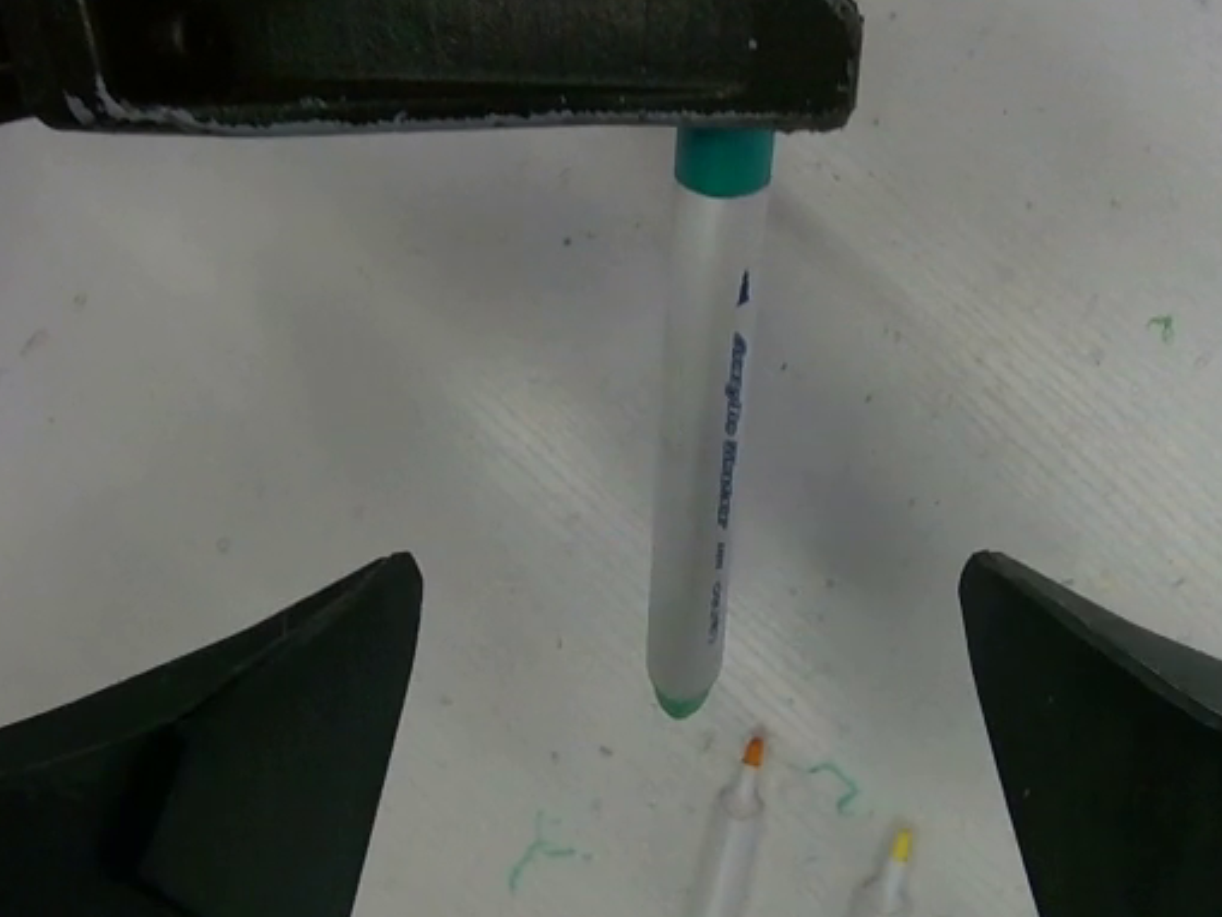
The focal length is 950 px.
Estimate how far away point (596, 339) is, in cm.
26.6
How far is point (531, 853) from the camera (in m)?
0.27
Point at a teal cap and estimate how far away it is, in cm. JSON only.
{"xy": [721, 164], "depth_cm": 10.9}
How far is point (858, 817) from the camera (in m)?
0.25
